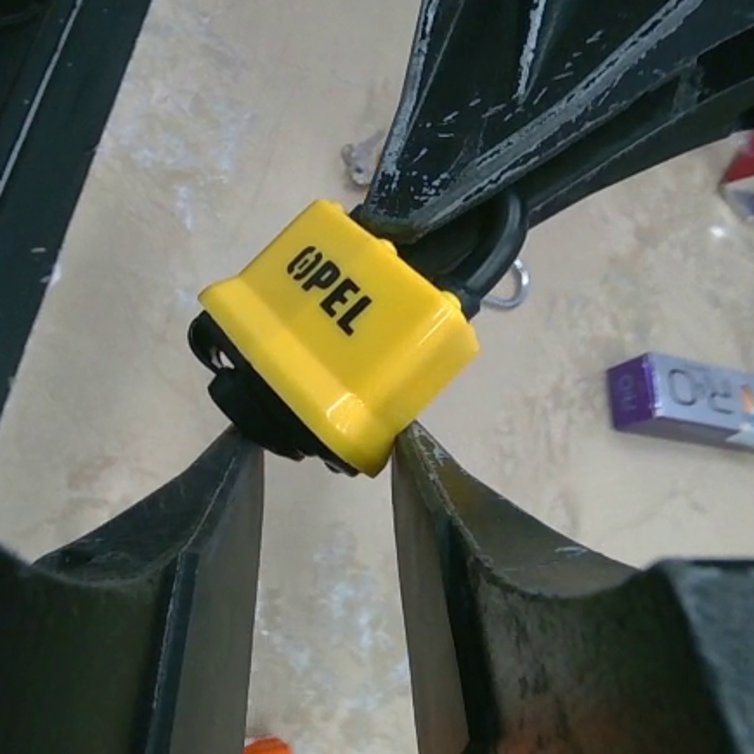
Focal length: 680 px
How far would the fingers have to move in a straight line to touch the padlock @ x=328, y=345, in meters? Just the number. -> 0.035
